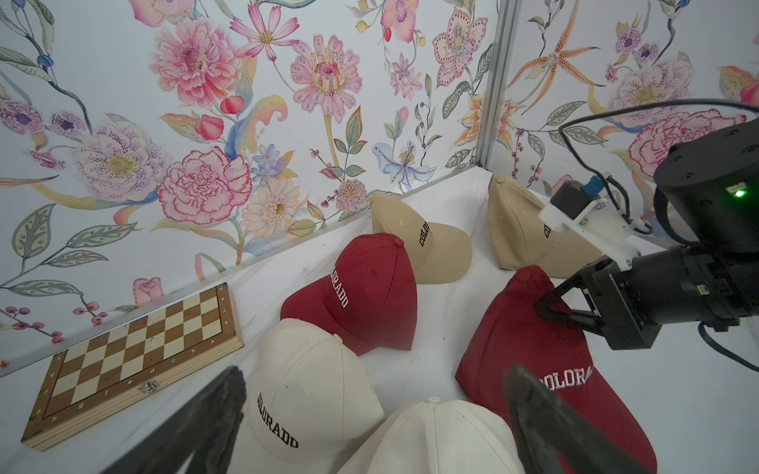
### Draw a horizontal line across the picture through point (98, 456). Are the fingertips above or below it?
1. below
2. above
2

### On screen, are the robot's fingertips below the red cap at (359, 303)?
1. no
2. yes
2

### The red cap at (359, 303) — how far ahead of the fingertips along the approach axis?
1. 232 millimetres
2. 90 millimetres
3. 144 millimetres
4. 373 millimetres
1

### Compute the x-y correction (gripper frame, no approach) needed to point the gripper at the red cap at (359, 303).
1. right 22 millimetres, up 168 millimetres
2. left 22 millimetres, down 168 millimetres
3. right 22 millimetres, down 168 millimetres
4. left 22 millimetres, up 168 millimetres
2

